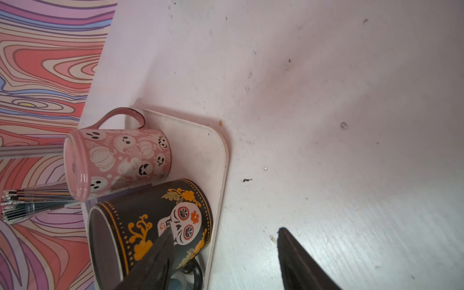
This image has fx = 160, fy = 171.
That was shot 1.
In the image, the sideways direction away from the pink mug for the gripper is right.
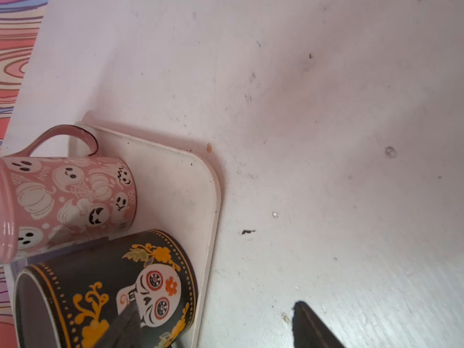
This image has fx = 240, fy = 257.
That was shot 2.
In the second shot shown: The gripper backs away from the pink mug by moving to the right.
